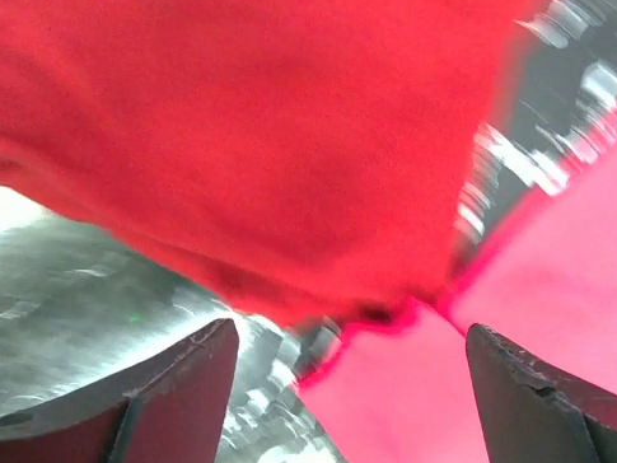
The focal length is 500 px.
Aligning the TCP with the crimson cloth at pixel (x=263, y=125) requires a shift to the left.
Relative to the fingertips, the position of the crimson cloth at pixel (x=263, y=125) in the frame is higher.
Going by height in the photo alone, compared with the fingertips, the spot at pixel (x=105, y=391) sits lower.
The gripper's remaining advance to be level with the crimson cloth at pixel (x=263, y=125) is 5.8 inches.
